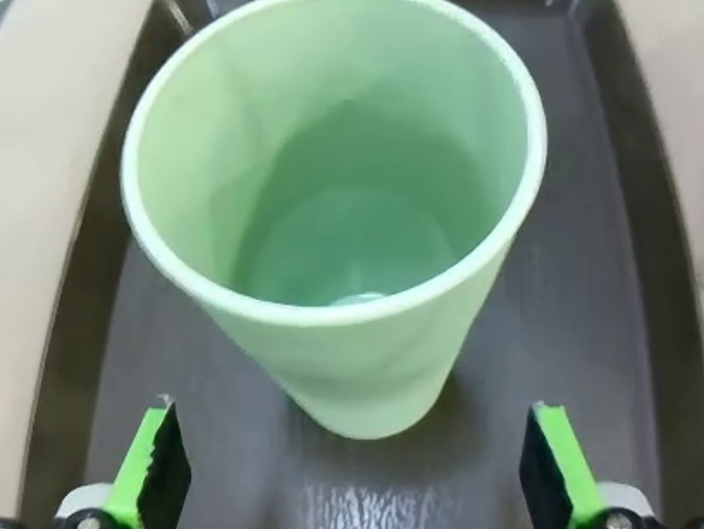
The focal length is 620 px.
In camera coordinates, the green tumbler @ 338,211 has a depth of 0.203 m.
From the viewpoint of this photo, the spot at 234,398 is 0.265 m away.
Relative to the camera, the spot at 59,472 sits at a depth of 0.244 m.
The direct distance between the green tumbler @ 338,211 and the spot at 329,133 works out to 0.032 m.
The depth of the spot at 412,168 is 0.185 m.
The depth of the spot at 329,133 is 0.179 m.
Of the pair the spot at 636,285 and the spot at 429,161, the one farther out is the spot at 636,285.
The 3D distance between the spot at 59,472 and the spot at 636,285 comes to 0.274 m.
